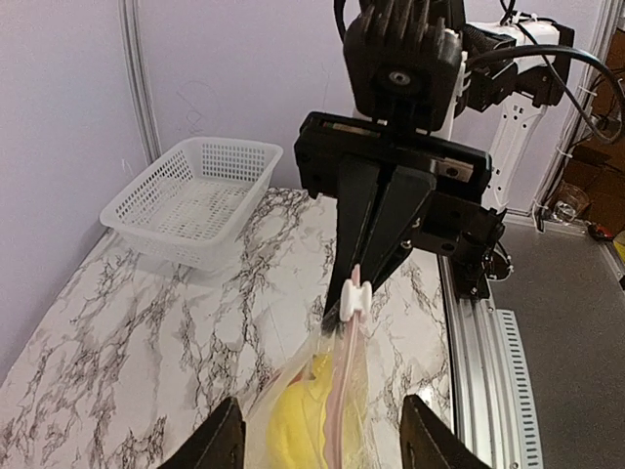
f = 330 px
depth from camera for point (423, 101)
about 0.104 meters

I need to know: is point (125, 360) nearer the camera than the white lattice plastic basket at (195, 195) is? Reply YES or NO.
YES

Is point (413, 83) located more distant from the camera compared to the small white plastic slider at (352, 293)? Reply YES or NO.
NO

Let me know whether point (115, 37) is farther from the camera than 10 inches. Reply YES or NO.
YES

